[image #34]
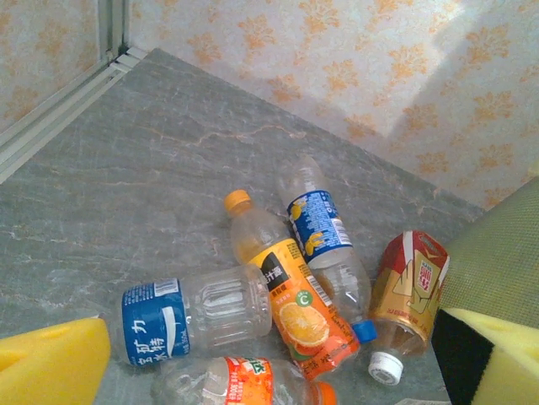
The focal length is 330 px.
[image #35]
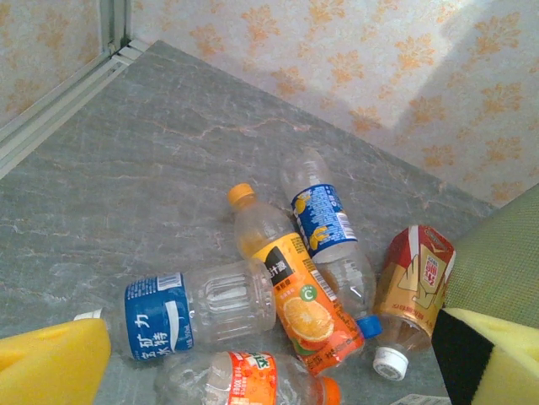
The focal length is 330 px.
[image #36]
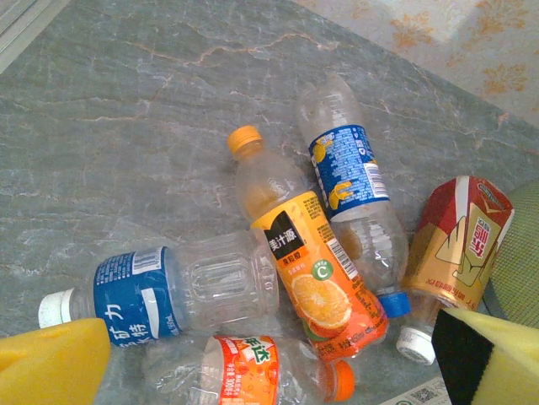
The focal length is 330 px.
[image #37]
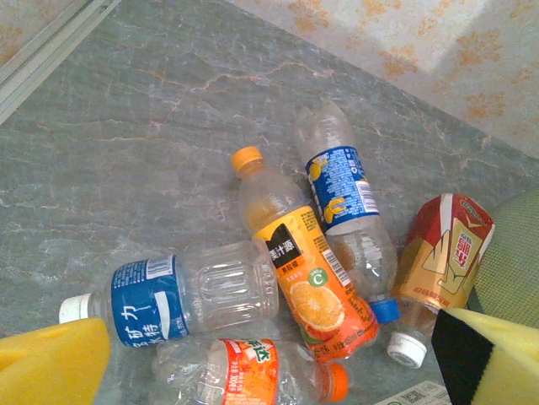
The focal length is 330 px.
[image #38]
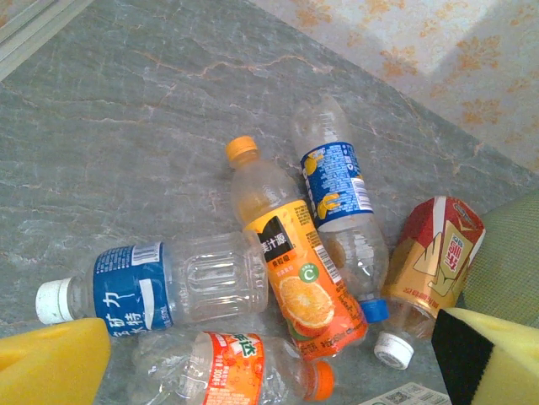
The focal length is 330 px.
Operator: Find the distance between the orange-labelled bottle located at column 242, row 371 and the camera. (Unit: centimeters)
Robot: ~23.0 cm.
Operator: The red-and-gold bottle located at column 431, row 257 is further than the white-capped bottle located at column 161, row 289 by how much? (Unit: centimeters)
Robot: ~9.0 cm.
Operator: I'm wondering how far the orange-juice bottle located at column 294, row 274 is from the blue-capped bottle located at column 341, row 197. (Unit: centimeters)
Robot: ~9.0 cm.
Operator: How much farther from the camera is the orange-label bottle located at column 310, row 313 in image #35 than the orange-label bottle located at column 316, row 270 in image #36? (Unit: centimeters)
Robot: 4.9 cm.
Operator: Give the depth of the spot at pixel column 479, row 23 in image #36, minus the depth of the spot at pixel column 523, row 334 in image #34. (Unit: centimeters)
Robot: 31.9 cm.
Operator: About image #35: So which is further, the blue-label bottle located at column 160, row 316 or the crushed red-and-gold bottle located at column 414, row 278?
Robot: The crushed red-and-gold bottle.
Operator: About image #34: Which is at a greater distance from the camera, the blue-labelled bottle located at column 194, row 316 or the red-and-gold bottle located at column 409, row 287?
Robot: The red-and-gold bottle.
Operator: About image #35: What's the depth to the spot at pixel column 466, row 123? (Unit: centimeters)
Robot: ~50.9 cm.
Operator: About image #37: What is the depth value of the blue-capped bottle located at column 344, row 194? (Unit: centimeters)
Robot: ~32.0 cm.
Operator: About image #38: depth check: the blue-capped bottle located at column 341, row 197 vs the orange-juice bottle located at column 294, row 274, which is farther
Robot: The blue-capped bottle.
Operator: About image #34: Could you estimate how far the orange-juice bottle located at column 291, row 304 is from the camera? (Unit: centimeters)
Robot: ~31.2 cm.
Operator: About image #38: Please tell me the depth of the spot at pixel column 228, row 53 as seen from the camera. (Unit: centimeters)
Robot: ~41.2 cm.
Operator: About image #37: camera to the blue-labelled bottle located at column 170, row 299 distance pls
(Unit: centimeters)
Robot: ~23.3 cm.
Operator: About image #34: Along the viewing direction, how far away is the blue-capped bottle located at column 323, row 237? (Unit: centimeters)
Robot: ~36.9 cm.
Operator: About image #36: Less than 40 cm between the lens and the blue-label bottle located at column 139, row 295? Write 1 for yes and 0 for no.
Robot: 1
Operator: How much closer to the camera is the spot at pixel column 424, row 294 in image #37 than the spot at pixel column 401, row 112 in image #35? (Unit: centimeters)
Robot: 22.6 cm.
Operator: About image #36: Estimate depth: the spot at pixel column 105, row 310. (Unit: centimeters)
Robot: ~20.6 cm.
